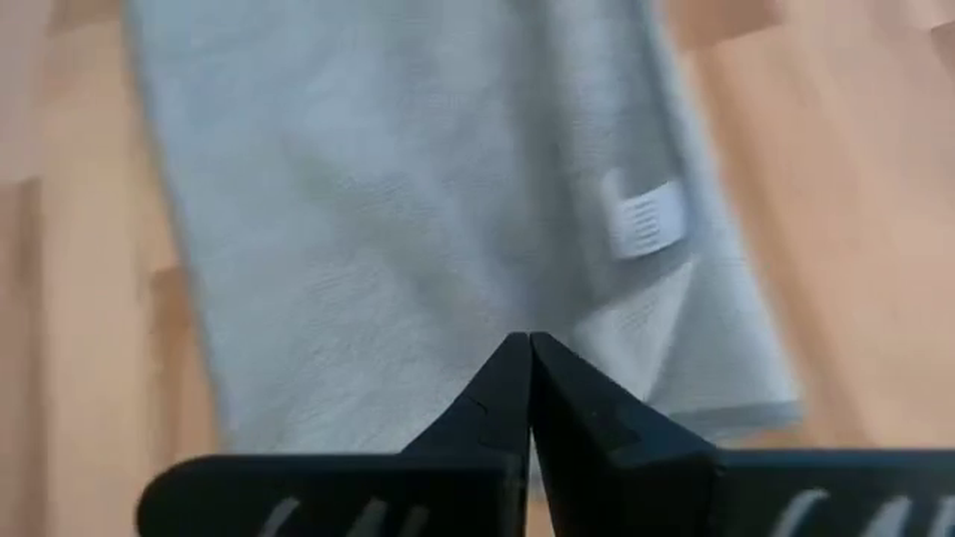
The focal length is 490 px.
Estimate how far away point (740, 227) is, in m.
0.168
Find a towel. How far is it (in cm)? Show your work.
Pixel: (426, 149)
Opposite edges: (176, 229), (726, 207)
Apparent span = sqrt((726 - 176)**2 + (229 - 207)**2) = 550 px
Actual span ~ 20.8 cm
Depth = focal length * actual span / apparent span = 490 * 20.8 / 550 = 18.5 cm
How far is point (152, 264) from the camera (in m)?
0.188
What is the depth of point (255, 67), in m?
0.204
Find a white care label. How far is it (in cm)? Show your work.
Pixel: (648, 215)
Opposite edges: (608, 216), (684, 202)
Apparent span = sqrt((684 - 608)**2 + (216 - 202)**2) = 77 px
Actual span ~ 2.7 cm
Depth = focal length * actual span / apparent span = 490 * 2.7 / 77 = 17.2 cm
